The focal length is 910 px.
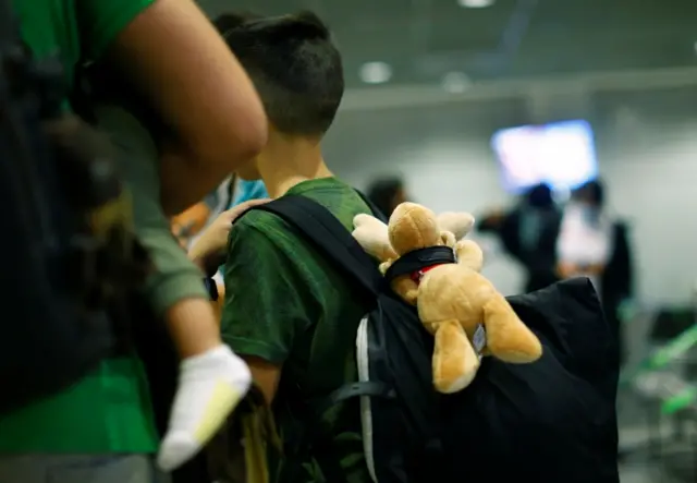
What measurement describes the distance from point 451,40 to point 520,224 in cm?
211

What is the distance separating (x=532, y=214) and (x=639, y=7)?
2.03m

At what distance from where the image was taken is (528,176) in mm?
8523

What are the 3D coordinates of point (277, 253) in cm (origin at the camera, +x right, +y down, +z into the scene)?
(-10, 2, 122)

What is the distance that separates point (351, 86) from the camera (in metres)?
8.18

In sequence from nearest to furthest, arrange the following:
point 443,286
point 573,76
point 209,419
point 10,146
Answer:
point 10,146 → point 209,419 → point 443,286 → point 573,76

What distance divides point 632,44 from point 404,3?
244 cm

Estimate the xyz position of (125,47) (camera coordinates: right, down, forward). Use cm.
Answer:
(-19, -17, 79)

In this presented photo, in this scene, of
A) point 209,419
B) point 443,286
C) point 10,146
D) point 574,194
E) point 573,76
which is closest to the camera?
point 10,146

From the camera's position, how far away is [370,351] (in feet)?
3.81

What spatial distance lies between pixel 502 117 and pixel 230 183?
7.23 meters

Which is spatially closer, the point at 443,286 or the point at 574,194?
the point at 443,286

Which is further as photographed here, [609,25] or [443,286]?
[609,25]

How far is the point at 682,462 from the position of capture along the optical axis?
4594mm

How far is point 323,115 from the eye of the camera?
1.46 meters

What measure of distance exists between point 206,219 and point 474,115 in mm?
7140

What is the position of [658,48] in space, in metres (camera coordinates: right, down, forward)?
(2.49, -1.55, 7.33)

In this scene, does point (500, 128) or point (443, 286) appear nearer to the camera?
point (443, 286)

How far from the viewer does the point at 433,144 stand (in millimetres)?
8867

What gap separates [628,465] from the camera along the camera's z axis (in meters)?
4.71

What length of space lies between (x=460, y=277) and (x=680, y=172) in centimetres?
797

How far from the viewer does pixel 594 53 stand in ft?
24.4

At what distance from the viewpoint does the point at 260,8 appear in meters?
5.39
